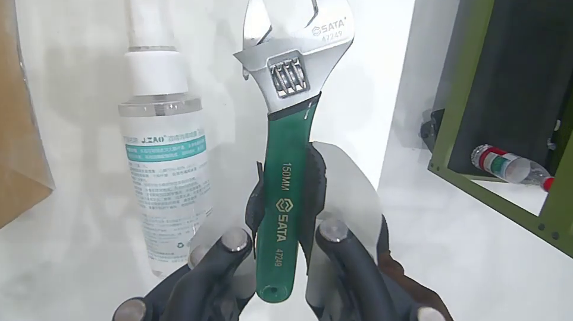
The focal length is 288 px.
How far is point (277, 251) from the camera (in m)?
0.130
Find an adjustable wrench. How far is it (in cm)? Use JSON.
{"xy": [290, 60], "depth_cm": 10.6}
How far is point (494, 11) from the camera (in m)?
0.605
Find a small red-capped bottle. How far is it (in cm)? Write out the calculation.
Pixel: (507, 163)
Endpoints: (506, 182), (516, 154)
Size in the image = √((516 - 506)² + (182 - 154)²) = 30 px
Actual size ≈ 6.7 cm
Distance = focal length · actual size / size in the image = 288 · 6.7 / 30 = 64.3 cm
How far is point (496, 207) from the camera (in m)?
0.523
